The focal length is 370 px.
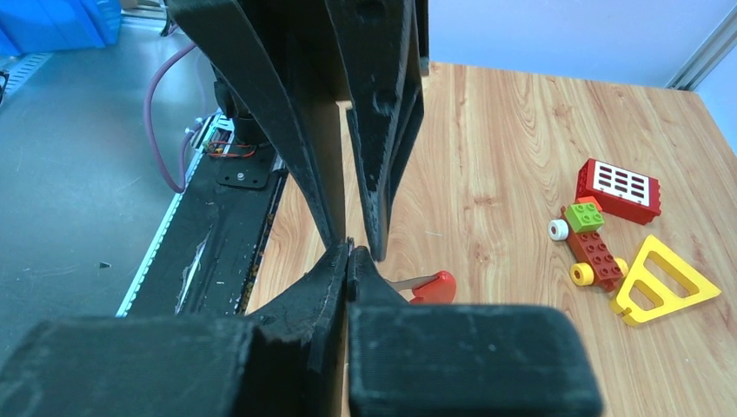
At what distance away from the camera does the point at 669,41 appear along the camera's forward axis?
68.4cm

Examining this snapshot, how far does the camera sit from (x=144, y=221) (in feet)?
1.579

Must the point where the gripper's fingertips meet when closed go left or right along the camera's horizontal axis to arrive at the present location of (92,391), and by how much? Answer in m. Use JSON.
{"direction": "left", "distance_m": 0.016}

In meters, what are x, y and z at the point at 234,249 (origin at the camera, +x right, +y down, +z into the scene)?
(-0.164, 0.054, 0.467)

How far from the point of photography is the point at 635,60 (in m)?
0.719

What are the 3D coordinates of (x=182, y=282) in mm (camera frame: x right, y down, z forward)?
(-214, 90, 436)

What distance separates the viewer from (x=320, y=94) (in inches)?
6.11

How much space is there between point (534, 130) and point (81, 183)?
0.690 metres

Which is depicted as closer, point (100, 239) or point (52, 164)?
point (100, 239)

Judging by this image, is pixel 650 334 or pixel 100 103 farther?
pixel 100 103

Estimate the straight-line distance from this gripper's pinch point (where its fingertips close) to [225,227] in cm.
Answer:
37.8

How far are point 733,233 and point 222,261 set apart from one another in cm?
69.7

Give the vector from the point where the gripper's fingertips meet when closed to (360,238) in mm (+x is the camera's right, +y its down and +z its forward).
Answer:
(0, 24, 343)

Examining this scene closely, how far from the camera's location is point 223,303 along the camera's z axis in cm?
42.9

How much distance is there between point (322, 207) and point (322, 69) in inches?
2.20

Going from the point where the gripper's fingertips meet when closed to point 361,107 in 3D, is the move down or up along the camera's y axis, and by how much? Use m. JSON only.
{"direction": "up", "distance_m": 0.051}

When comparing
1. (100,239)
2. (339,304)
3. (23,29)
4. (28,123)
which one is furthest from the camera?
(23,29)

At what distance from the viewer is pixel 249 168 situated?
0.535 m

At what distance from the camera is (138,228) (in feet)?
1.560

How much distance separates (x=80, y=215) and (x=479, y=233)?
0.525 m

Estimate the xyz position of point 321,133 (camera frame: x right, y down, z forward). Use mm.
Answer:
(-18, -30, 153)

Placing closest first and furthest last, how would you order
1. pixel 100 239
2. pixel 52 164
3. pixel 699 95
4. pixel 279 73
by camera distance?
1. pixel 279 73
2. pixel 100 239
3. pixel 52 164
4. pixel 699 95

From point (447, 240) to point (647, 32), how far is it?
22.69 inches

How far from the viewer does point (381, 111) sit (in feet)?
0.406

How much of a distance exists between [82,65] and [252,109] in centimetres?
73.6

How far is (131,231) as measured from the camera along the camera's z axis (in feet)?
1.551

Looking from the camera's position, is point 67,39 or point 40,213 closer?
point 40,213
